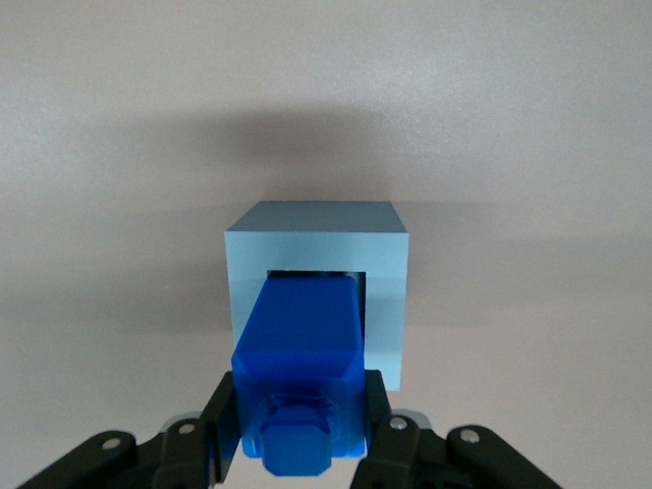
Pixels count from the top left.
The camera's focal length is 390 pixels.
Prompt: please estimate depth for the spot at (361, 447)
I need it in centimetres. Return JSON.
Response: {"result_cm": 13.8}

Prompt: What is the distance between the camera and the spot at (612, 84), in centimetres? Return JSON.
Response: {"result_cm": 24.2}

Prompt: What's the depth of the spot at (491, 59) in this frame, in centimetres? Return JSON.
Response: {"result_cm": 24.0}

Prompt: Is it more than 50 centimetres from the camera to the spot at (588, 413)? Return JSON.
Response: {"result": false}

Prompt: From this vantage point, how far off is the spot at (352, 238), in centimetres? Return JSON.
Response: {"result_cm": 19.1}

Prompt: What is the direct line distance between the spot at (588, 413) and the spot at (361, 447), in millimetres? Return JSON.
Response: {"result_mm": 263}

